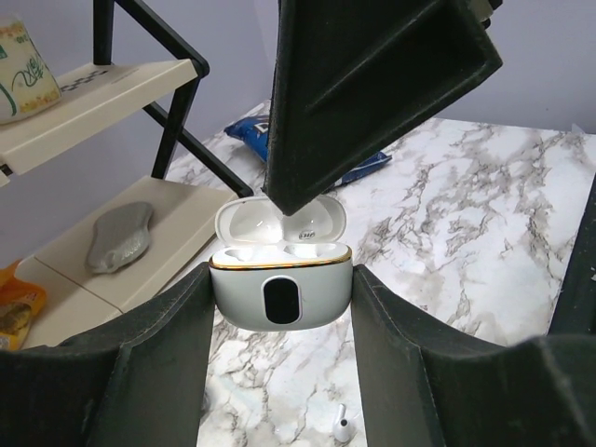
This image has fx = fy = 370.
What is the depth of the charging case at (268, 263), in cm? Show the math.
Physical span ≈ 5.1 cm
Edges: (209, 264), (351, 262)
Apparent span = √((351 - 209)² + (264 - 262)²) = 142 px
Depth = focal length · physical span / apparent span = 370 · 5.1 / 142 = 13.3 cm
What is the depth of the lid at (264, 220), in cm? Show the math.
Physical span ≈ 5.3 cm
Edges: (215, 222), (345, 218)
Apparent span = √((345 - 215)² + (222 - 218)²) = 130 px
Depth = focal length · physical span / apparent span = 370 · 5.3 / 130 = 15.1 cm
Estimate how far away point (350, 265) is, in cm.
13.5
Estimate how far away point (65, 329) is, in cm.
42.5
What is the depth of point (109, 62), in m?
0.546
